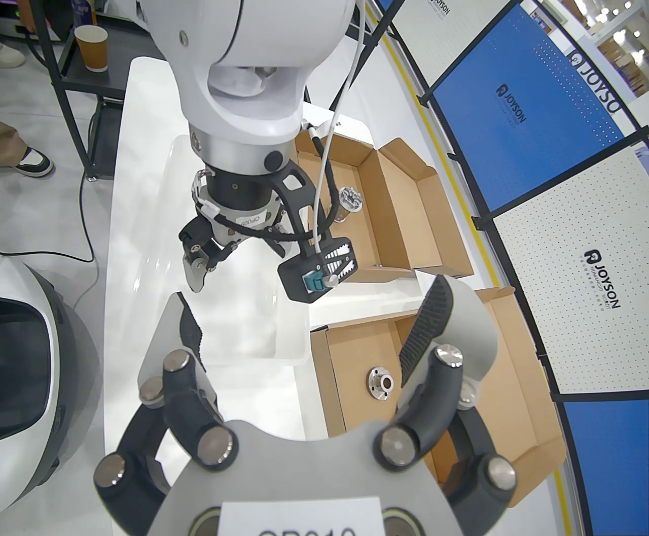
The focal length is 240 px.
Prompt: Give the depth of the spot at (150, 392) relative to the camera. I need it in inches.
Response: Looking through the camera, the spot at (150, 392) is about 2.9 in away.

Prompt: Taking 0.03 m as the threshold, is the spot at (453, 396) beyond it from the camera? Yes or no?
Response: Yes.

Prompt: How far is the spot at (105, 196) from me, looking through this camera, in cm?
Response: Looking through the camera, the spot at (105, 196) is about 101.2 cm away.

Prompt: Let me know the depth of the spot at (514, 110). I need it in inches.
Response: From the viewpoint of this photo, the spot at (514, 110) is 75.4 in away.

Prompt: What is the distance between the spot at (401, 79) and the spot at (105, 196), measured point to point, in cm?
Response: Straight-line distance, the spot at (401, 79) to the spot at (105, 196): 274.4 cm.

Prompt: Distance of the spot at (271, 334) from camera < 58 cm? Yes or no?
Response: Yes.

